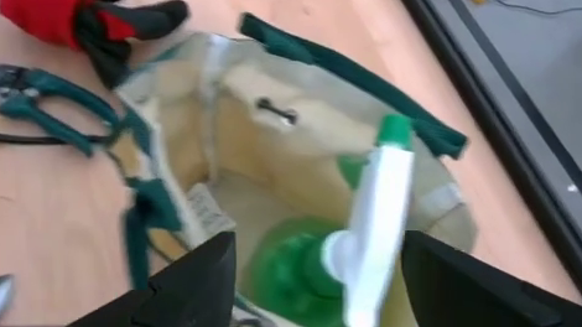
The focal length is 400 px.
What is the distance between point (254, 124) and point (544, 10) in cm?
229.9

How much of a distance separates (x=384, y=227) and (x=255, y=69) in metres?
0.117

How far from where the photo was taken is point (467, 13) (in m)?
1.922

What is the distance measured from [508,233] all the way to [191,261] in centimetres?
35.8

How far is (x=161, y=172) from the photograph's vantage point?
189 millimetres

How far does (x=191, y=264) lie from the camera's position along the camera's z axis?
81mm

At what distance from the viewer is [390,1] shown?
48.6 centimetres

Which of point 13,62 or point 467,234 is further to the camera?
point 13,62

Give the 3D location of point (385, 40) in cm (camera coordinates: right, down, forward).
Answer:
(10.5, -13.7, 45.4)

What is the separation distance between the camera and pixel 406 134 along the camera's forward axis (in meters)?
0.185

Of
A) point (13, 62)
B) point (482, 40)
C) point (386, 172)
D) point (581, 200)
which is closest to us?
point (386, 172)

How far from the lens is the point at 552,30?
1.971 meters

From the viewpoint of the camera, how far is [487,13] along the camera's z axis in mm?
1948

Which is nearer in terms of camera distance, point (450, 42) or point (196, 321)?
point (196, 321)

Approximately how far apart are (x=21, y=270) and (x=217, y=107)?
0.607ft

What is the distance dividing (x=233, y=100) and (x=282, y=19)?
0.230 metres

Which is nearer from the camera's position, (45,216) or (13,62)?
(45,216)

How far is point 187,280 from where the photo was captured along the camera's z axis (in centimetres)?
7.4

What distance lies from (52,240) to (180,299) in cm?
27.5

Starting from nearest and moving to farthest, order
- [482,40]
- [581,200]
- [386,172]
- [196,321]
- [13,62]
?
1. [196,321]
2. [386,172]
3. [13,62]
4. [581,200]
5. [482,40]

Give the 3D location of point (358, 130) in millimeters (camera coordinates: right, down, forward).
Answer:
(39, -19, 234)

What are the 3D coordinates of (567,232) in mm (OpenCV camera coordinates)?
(244, 61, 356)

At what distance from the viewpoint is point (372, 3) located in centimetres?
47.9
